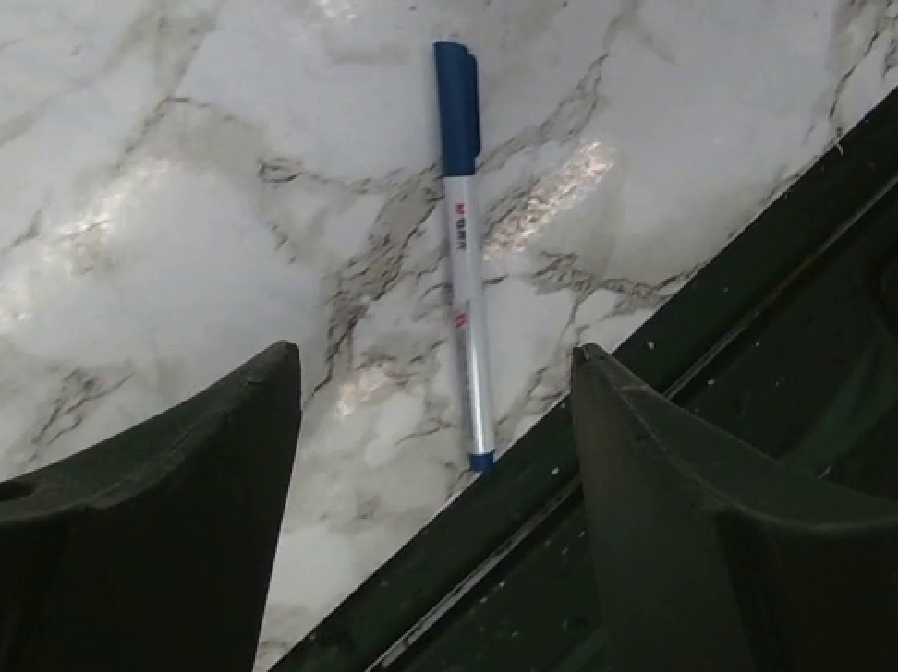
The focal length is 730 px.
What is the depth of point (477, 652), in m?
0.265
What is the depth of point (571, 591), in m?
0.269
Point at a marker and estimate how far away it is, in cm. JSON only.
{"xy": [455, 61], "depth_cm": 22.5}
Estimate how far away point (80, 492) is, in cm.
7.2
